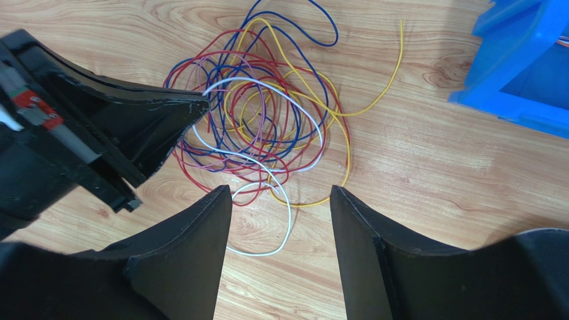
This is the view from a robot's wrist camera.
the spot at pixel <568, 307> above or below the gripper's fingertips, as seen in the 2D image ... below
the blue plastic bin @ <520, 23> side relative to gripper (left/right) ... right
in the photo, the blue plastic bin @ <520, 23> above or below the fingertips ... above
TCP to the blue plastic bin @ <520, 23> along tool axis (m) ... 0.088
